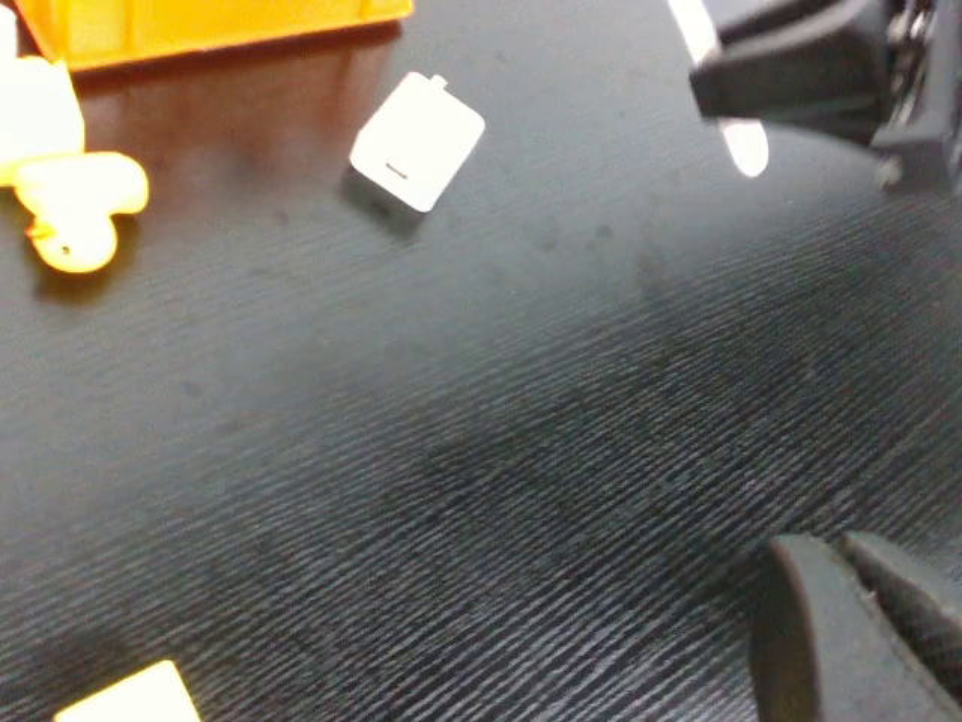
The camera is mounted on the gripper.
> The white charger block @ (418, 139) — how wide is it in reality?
4.9 cm
